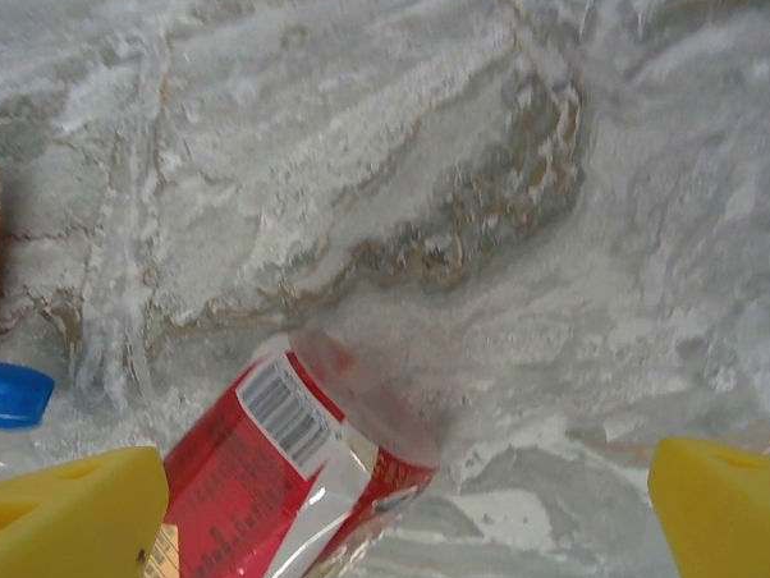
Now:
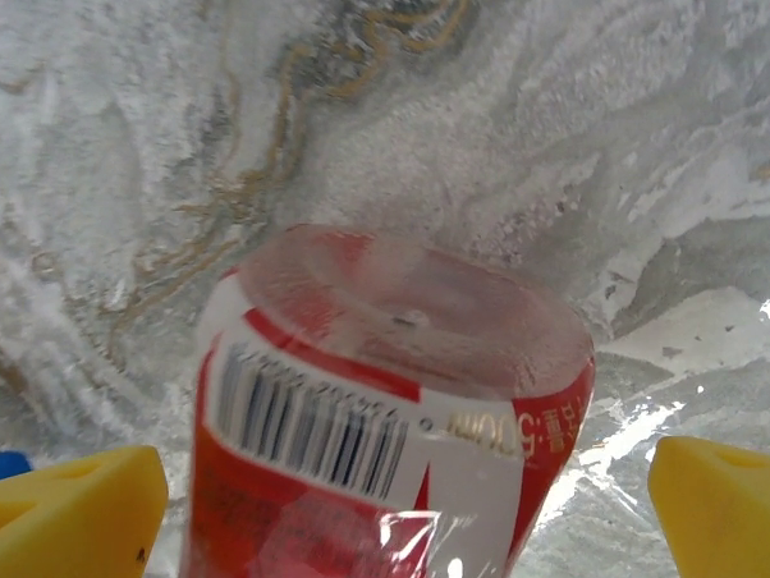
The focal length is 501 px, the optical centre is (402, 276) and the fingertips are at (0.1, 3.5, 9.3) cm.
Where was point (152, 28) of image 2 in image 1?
[303, 195]
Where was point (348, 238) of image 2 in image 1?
[342, 353]
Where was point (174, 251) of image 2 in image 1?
[236, 309]
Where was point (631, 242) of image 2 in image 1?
[492, 439]
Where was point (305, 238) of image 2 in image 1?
[323, 339]
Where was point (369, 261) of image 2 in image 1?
[348, 367]
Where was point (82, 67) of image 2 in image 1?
[254, 191]
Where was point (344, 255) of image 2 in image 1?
[338, 357]
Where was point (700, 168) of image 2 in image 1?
[542, 416]
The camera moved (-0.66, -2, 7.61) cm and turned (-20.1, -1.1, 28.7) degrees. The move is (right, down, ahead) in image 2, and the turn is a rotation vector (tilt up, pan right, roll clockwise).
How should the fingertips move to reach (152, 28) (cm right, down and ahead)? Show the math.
Match in image 1: (303, 195)
Lens distortion: small
Corrected for the turn = (303, 195) rotated by (20.1, 1.1, -28.7) degrees = (227, 70)
Disparity in x = 227 - 152 = 75 px
Pixels from centre = 227 - 402 = -175 px
Depth = (focal length * move right - pixels from centre * move ahead) / disparity = (501 * (-0.66) - (-175) * 7.61) / 75 = (-330.66 - (-1331.75)) / 75 = 1001.09 / 75 = 13.3 cm
Right of the camera = (x - centre x) * depth / focal length = (152 - 402) * 13.3 / 501 = -6.6 cm
Down from the camera = (y - centre y) * depth / focal length = (28 - 276) * 13.3 / 501 = -6.6 cm
Offset = (right, down, depth) - fingertips = (-6.6, -6.6, 13.3) - (0.1, 3.5, 9.3) = (-6.7, -10.1, 4.0) cm
If I closed now, would that point be between the fingertips? no
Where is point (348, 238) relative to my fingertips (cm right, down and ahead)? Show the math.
Match in image 1: (342, 353)
Lens distortion: small
Corrected for the turn = (342, 353) rotated by (20.1, 1.1, -28.7) degrees = (352, 200)
Disparity in y = 200 - 238 = -38 px
Pixels from centre = 200 - 276 = -76 px
Depth = (focal length * move down - pixels from centre * move ahead) / disparity = (501 * (-2) - (-76) * 7.61) / (-38) = (-1002 - (-578.36)) / (-38) = -423.64 / (-38) = 11.1 cm
Right of the camera = (x - centre x) * depth / focal length = (348 - 402) * 11.1 / 501 = -1.2 cm
Down from the camera = (y - centre y) * depth / focal length = (238 - 276) * 11.1 / 501 = -0.8 cm
Offset = (right, down, depth) - fingertips = (-1.2, -0.8, 11.1) - (0.1, 3.5, 9.3) = (-1.3, -4.3, 1.8) cm
If I closed now, would that point be between the fingertips? no
